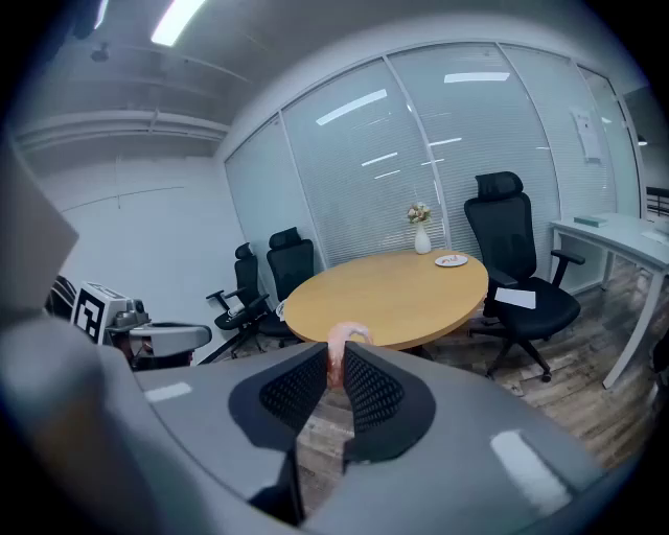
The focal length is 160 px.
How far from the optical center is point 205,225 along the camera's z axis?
5.252 feet

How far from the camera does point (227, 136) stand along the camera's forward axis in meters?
1.50

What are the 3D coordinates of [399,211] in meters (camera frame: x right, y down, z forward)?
(0.474, -0.416, 1.101)

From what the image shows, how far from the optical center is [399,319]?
41.3 cm

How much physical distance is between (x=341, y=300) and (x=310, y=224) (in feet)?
3.29

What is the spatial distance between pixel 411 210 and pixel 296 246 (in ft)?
3.41

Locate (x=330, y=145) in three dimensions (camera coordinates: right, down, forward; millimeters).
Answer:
(-47, -1010, 1124)

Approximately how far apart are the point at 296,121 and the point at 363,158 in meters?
0.79

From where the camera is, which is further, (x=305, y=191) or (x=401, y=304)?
(x=305, y=191)

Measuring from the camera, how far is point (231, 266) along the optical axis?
73.25 inches

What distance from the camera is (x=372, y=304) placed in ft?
1.76

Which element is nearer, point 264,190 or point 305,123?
point 305,123

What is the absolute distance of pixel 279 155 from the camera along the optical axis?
4.356ft

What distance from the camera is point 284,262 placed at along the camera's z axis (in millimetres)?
1508

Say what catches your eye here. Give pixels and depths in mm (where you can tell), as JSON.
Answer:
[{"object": "plate", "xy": [452, 259], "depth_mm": 661}, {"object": "pink shrimp", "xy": [338, 351]}]

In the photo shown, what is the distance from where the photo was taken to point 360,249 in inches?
52.55

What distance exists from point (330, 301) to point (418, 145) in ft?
3.91
